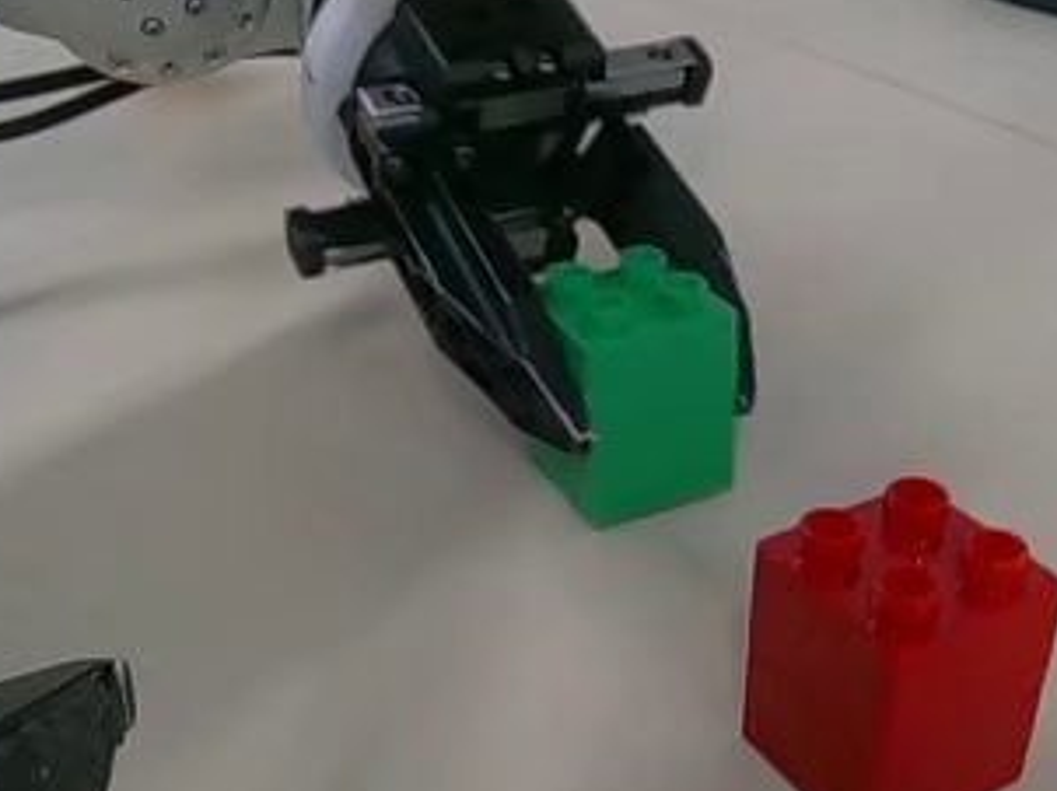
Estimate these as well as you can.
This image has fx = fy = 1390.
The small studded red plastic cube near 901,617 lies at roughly 17.8 centimeters from the camera.
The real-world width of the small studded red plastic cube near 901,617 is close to 5.1 centimeters.
